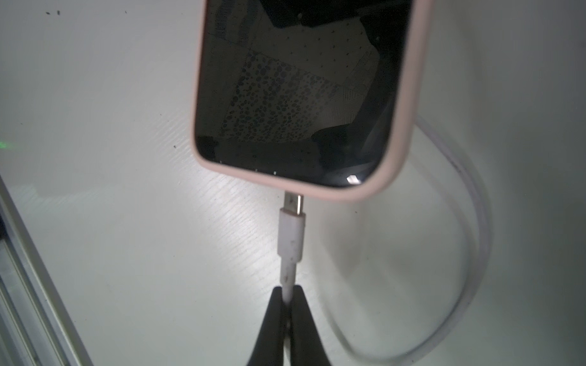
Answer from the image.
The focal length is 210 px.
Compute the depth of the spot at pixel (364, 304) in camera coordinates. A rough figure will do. around 5 inches
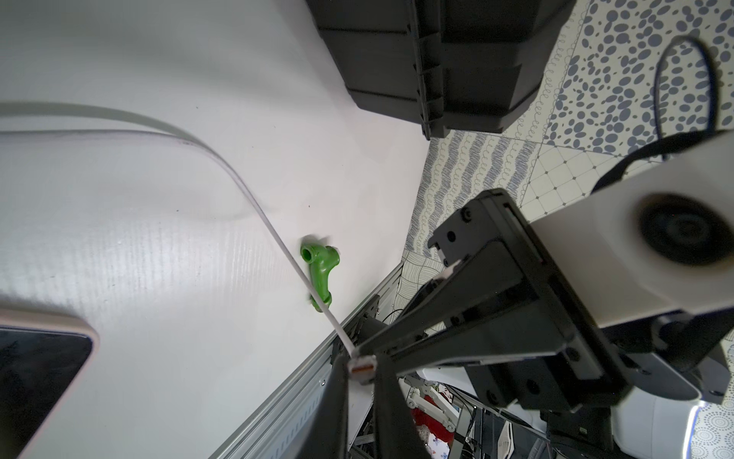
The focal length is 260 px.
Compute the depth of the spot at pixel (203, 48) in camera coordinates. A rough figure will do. around 6 inches
